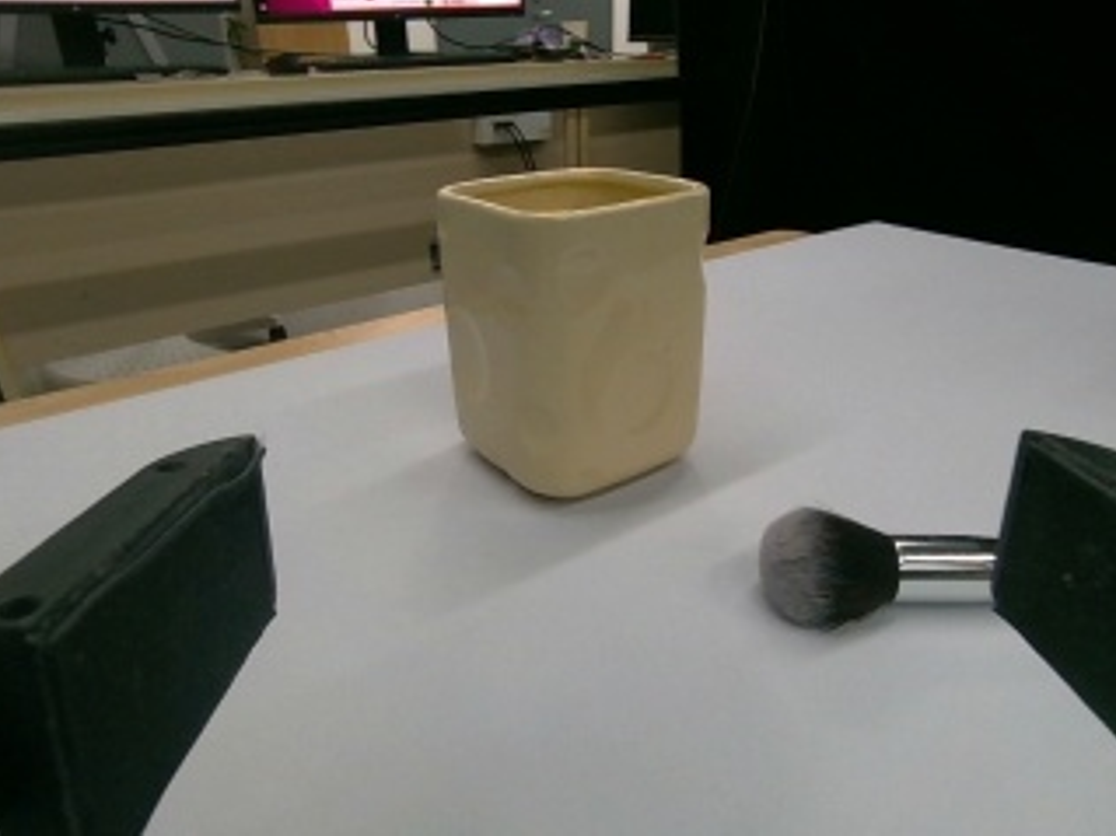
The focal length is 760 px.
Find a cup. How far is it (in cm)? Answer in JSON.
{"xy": [571, 323], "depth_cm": 25.2}
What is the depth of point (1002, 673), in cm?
20.6
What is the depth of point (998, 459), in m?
0.308
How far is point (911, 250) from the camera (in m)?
0.603
